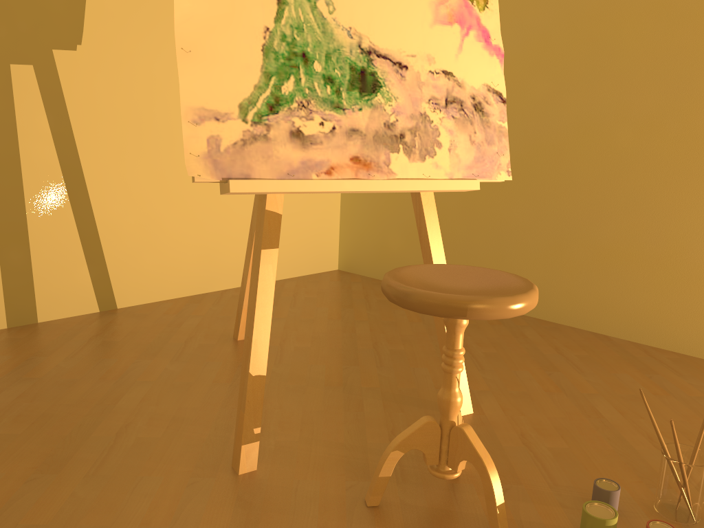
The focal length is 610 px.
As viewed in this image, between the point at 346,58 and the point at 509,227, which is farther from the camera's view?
the point at 509,227

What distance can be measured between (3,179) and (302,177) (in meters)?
1.60

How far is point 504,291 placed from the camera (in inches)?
52.0

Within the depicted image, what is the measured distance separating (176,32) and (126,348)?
1.41 meters

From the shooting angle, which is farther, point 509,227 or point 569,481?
point 509,227

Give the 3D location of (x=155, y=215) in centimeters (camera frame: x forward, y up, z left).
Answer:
(300, 24, 97)

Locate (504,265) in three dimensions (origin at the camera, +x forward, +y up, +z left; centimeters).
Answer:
(316, -1, -79)

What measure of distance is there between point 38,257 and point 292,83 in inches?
65.9

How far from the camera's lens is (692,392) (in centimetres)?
221

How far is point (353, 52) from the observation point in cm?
166

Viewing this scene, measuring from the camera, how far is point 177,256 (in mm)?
3132

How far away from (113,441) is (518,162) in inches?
88.5

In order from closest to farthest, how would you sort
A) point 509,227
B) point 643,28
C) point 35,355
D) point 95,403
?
point 95,403
point 35,355
point 643,28
point 509,227

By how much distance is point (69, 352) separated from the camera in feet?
7.69

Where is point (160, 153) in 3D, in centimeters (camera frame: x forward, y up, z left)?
(297, 54, 93)

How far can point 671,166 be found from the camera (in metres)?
2.56

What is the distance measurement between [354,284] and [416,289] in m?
2.37

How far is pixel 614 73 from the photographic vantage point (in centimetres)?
267

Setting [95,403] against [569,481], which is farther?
[95,403]

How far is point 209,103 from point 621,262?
206 centimetres

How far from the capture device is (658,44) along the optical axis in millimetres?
2543

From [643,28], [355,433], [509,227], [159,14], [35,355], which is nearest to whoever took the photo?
[355,433]

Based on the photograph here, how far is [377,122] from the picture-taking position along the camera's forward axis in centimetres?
169
